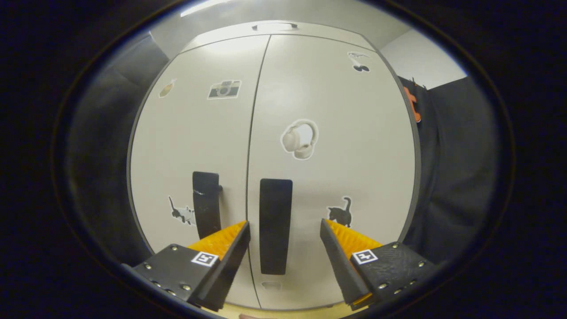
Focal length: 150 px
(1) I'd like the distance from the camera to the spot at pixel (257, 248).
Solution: approx. 155mm
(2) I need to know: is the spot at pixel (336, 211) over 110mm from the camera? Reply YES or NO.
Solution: YES
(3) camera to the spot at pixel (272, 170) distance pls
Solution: approx. 164mm
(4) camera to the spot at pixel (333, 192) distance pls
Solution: approx. 165mm
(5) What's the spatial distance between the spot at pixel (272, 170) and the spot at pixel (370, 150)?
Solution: approx. 136mm
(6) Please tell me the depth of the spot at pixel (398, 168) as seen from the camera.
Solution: approx. 168mm
